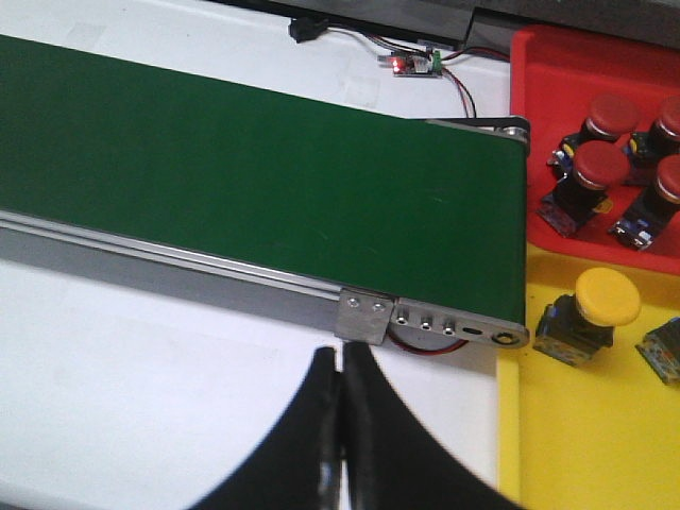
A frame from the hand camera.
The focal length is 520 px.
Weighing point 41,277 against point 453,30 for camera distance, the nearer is point 41,277.
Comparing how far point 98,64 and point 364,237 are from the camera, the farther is point 98,64.
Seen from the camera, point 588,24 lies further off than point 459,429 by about 14.8 cm.
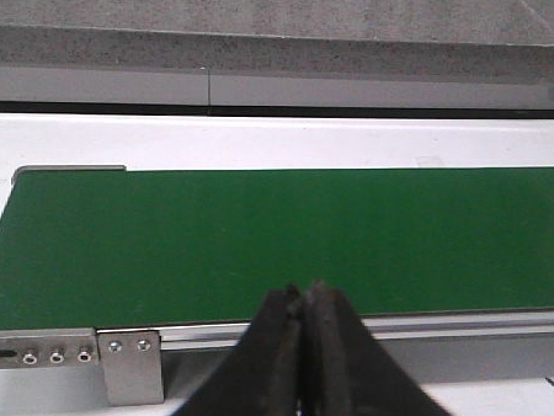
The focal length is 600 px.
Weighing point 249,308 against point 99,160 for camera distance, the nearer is point 249,308.
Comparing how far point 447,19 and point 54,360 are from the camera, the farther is point 447,19.
